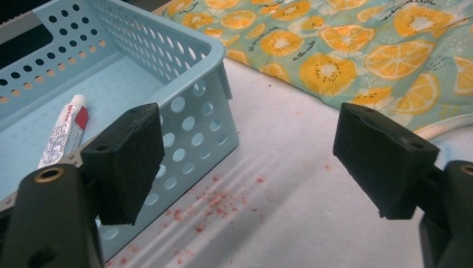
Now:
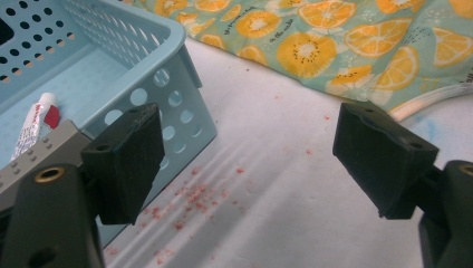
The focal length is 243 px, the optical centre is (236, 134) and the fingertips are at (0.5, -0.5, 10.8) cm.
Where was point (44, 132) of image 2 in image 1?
[73, 131]
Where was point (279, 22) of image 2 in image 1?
[302, 43]
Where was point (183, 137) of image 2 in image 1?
[210, 145]
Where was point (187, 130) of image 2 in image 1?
[214, 138]
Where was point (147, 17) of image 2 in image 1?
[186, 32]
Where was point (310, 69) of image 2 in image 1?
[331, 88]
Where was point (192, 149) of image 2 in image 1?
[216, 156]
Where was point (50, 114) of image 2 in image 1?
[80, 114]
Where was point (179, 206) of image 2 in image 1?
[200, 209]
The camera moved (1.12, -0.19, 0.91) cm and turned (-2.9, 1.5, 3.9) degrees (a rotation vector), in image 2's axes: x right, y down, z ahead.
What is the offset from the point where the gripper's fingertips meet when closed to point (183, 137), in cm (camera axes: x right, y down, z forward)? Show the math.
Match in image 1: (210, 145)
Lens distortion: small
With the camera's turn undone = (210, 145) rotated by (2.9, -1.5, -3.9) degrees = (204, 135)
Parallax in x = 204 - 183 = 21 px
Pixels from centre = 204 - 236 = -32 px
Depth = (focal length * move right - pixels from centre * move ahead) / parallax = (243 * 1.12 - (-32) * 0.91) / 21 = (272.16 - (-29.12)) / 21 = 301.28 / 21 = 14.3 cm
Right of the camera = (x - centre x) * depth / focal length = (183 - 236) * 14.3 / 243 = -3.1 cm
Down from the camera = (y - centre y) * depth / focal length = (137 - 134) * 14.3 / 243 = 0.2 cm
Offset = (right, down, depth) - fingertips = (-3.1, 0.2, 14.3) - (0.5, -0.5, 10.8) = (-3.6, 0.7, 3.5) cm
Would the fingertips close on that exact spot? no
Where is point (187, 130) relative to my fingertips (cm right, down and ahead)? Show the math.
Match in image 1: (214, 138)
Lens distortion: small
With the camera's turn undone = (214, 138) rotated by (2.9, -1.5, -3.9) degrees = (207, 127)
Parallax in x = 207 - 187 = 20 px
Pixels from centre = 207 - 236 = -29 px
Depth = (focal length * move right - pixels from centre * move ahead) / parallax = (243 * 1.12 - (-29) * 0.91) / 20 = (272.16 - (-26.39)) / 20 = 298.55 / 20 = 14.9 cm
Right of the camera = (x - centre x) * depth / focal length = (187 - 236) * 14.9 / 243 = -3.0 cm
Down from the camera = (y - centre y) * depth / focal length = (130 - 134) * 14.9 / 243 = -0.2 cm
Offset = (right, down, depth) - fingertips = (-3.0, -0.2, 14.9) - (0.5, -0.5, 10.8) = (-3.5, 0.3, 4.1) cm
Would the fingertips close on that exact spot? no
